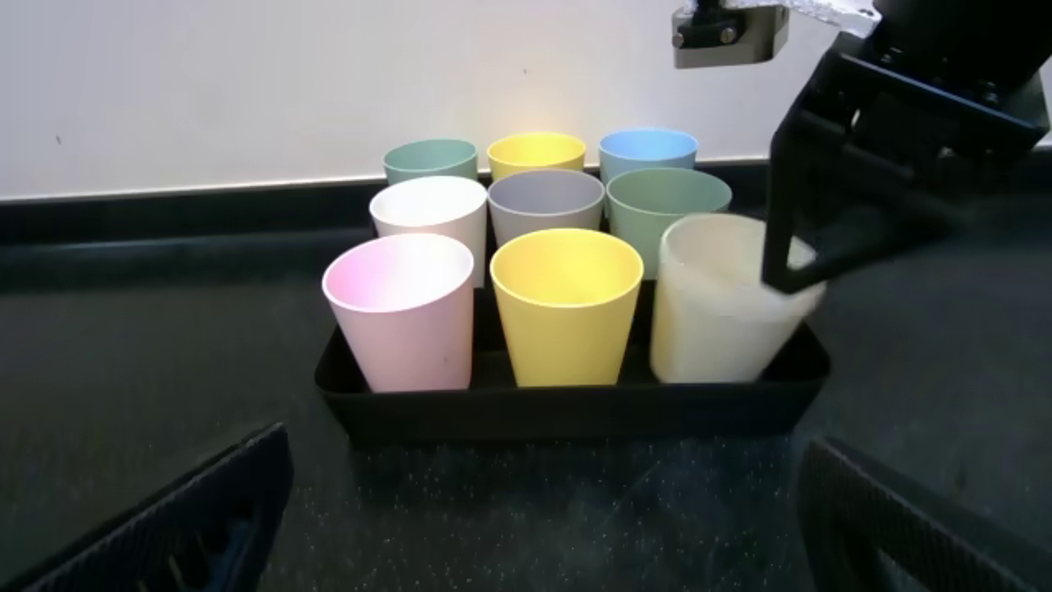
**Question:** Distance of the yellow cup at pixel column 567, row 270 from the lens?
**Answer:** about 30.3 cm

**Question:** How wide does the yellow cup at pixel column 567, row 270 measure?
**Answer:** about 6.6 cm

**Question:** For the pale pink cup at pixel column 396, row 282, is its width over 20 cm?
**Answer:** no

**Question:** How far into the scene is the pale pink cup at pixel column 396, row 282, counting from the camera?
**Answer:** about 30.3 cm

